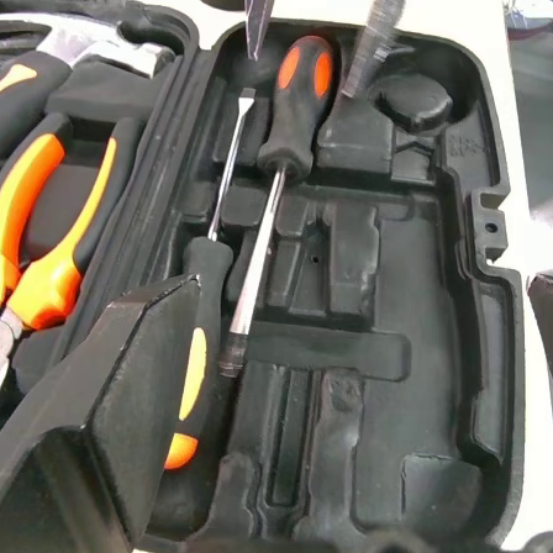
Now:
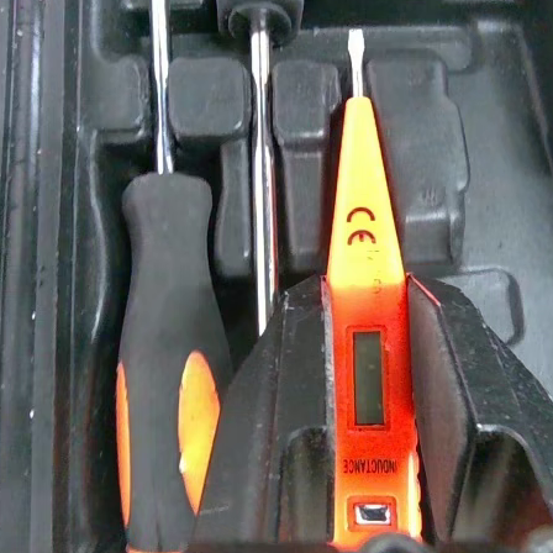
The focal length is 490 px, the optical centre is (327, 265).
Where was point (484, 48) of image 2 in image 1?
[415, 209]
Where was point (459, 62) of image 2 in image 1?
[398, 214]
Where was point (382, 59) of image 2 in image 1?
[342, 202]
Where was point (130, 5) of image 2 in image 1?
[216, 159]
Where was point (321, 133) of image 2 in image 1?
[299, 234]
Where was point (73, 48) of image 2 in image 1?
[181, 173]
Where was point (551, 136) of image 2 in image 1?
[445, 262]
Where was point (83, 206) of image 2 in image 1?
[163, 248]
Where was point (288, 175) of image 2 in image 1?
[278, 253]
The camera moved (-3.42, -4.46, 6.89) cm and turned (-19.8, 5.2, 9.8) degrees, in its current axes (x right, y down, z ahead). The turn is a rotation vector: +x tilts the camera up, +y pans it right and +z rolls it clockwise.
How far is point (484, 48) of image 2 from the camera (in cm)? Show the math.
Match in image 1: (415, 209)
Lens distortion: small
Corrected for the turn = (415, 209) rotated by (19.8, -5.2, -9.8) degrees = (349, 13)
Disparity in x = 349 - 484 = -135 px
Pixels from centre = 349 - 327 = 22 px
Depth = (focal length · move right - pixels from centre · move ahead) / disparity = (490 · (-3.42) - 22 · 6.89) / (-135) = (-1675.8 - 151.58) / (-135) = -1827.38 / (-135) = 13.5 cm
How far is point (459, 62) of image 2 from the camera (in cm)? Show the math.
Match in image 1: (398, 214)
Lens distortion: small
Corrected for the turn = (398, 214) rotated by (19.8, -5.2, -9.8) degrees = (332, 22)
Disparity in x = 332 - 459 = -127 px
Pixels from centre = 332 - 327 = 5 px
Depth = (focal length · move right - pixels from centre · move ahead) / disparity = (490 · (-3.42) - 5 · 6.89) / (-127) = (-1675.8 - 34.45) / (-127) = -1710.25 / (-127) = 13.5 cm
